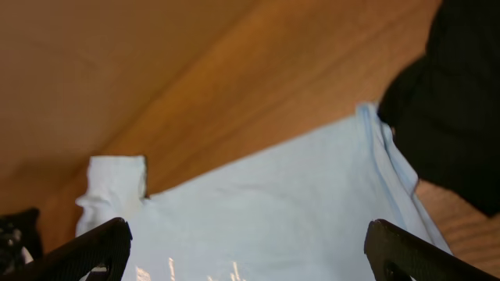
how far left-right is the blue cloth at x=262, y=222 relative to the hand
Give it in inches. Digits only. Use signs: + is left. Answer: -0.7
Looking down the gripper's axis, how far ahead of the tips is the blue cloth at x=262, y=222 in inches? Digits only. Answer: 7.2
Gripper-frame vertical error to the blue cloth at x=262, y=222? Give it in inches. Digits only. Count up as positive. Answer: -6.4
